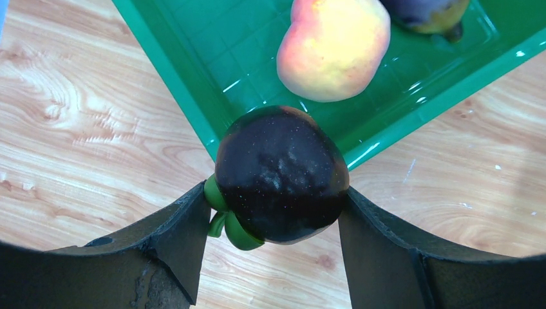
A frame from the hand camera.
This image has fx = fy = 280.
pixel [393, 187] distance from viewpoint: 9.2 in
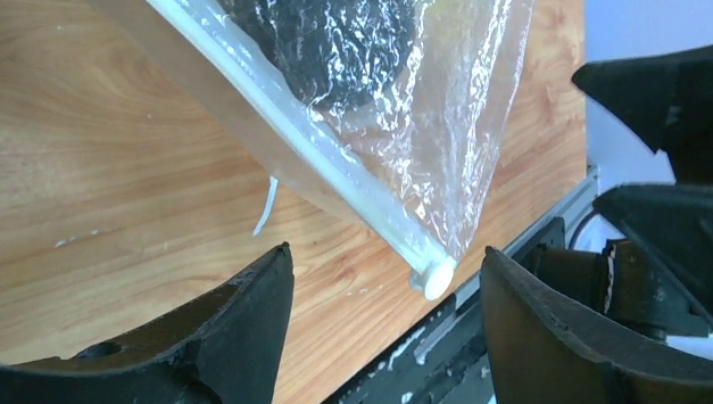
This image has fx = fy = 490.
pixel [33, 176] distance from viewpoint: 5.8 in
